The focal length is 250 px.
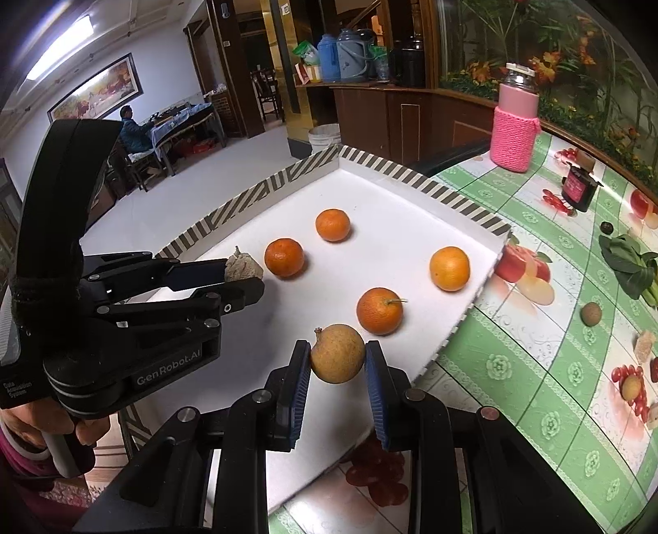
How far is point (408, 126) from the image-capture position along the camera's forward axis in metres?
1.156

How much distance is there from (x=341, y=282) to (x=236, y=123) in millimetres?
3821

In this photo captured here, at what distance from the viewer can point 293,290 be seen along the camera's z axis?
7.97 inches

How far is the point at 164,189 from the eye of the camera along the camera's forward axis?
2.408 meters

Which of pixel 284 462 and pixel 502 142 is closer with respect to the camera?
pixel 284 462

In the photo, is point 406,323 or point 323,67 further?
point 323,67

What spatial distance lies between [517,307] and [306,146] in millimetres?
2156

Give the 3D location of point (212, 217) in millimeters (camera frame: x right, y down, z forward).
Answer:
(-119, -63, 217)

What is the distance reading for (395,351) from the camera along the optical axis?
164 millimetres

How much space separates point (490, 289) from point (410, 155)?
1.376 m

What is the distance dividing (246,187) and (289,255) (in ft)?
6.737

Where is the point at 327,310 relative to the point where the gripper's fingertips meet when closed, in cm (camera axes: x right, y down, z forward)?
(-0.8, -1.6, 6.0)

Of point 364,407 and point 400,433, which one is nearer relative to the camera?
point 400,433

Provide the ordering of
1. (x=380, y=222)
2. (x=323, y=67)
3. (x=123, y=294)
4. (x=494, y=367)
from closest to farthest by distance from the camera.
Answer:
1. (x=123, y=294)
2. (x=494, y=367)
3. (x=380, y=222)
4. (x=323, y=67)

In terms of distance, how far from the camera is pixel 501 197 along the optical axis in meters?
0.270

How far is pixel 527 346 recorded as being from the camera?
152mm

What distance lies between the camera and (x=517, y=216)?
244 millimetres

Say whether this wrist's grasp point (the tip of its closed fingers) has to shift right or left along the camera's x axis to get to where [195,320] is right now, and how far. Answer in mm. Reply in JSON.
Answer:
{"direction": "left", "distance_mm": 65}

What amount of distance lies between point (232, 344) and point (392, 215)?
0.625 ft

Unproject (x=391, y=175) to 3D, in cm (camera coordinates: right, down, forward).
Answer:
(6.1, -11.7, 25.2)

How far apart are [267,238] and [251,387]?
141 millimetres

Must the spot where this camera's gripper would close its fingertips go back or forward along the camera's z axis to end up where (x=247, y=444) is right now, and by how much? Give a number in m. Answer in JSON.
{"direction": "back", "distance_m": 0.075}

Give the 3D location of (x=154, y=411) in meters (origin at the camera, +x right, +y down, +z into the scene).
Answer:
(-0.143, 0.102, 0.143)

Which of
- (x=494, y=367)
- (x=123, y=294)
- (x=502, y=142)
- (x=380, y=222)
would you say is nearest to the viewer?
(x=123, y=294)

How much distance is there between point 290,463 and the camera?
0.409 ft

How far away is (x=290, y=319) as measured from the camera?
187mm

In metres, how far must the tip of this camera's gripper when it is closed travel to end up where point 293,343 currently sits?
0.056
